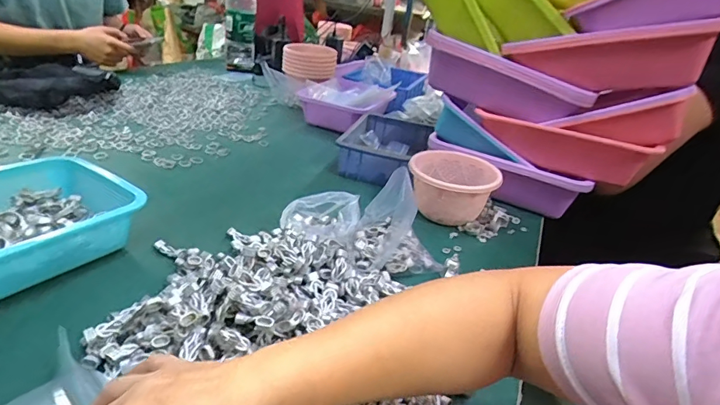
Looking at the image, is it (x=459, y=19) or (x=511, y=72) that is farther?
(x=459, y=19)

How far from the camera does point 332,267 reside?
1.616 feet

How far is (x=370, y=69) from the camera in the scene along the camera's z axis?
1288mm

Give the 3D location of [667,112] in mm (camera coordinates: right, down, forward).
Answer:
(434, -127, 610)

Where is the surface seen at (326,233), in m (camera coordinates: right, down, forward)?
(-0.047, 0.042, 0.599)

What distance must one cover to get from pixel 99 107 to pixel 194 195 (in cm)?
45.6

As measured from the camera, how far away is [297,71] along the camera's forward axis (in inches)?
52.22

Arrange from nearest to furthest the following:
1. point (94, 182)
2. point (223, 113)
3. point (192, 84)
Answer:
point (94, 182) → point (223, 113) → point (192, 84)

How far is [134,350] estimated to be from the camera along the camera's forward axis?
39.4 centimetres

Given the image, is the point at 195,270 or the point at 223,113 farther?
the point at 223,113

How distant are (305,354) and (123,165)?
63.6 centimetres

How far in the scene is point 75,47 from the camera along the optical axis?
120.6cm

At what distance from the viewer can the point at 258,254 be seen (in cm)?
47.2

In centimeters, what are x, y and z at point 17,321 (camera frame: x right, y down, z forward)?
(-34.5, 11.9, 43.5)

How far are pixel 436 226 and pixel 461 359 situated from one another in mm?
437

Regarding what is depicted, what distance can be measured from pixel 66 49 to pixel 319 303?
3.956 feet

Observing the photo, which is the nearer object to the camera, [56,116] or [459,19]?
[459,19]

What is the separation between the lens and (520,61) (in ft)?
2.165

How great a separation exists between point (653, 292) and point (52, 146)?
2.986 ft

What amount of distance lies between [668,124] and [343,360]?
0.606 metres

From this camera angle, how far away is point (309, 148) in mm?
944

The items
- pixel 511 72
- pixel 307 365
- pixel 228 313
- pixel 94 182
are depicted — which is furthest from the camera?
pixel 511 72

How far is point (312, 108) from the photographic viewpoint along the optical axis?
3.459 feet
